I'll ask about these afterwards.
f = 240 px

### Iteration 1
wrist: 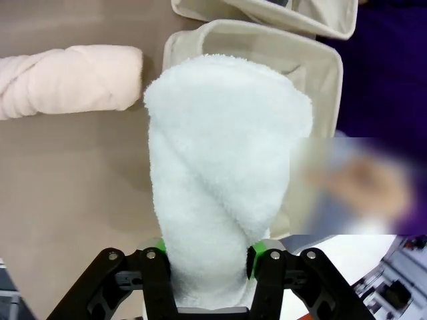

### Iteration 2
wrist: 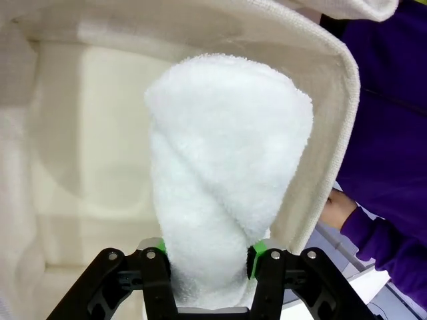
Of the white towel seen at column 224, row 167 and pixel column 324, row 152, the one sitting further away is pixel column 324, row 152.
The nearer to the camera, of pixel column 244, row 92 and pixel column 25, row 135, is pixel column 244, row 92.
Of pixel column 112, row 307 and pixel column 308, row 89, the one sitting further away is pixel column 308, row 89.
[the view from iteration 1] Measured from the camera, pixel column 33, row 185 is 28.1cm away.
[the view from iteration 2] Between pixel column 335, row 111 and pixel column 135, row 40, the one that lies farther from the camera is pixel column 135, row 40.
